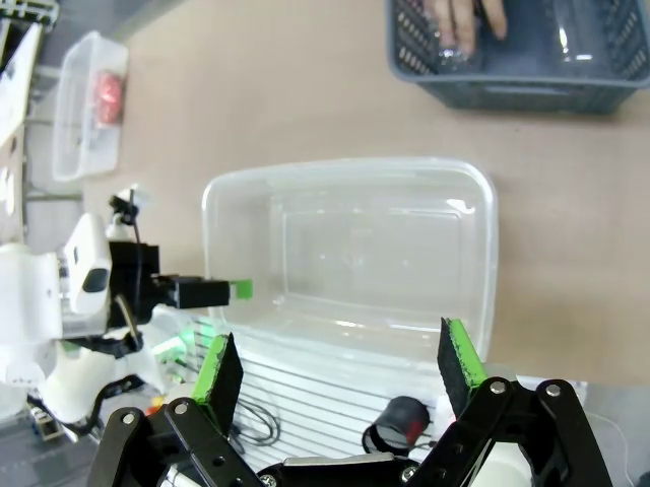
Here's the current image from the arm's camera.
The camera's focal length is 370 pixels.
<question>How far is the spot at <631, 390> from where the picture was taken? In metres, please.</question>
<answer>0.310 metres</answer>
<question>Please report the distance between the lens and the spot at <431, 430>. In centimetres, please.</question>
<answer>45.4 centimetres</answer>
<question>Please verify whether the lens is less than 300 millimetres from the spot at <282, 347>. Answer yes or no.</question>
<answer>No</answer>
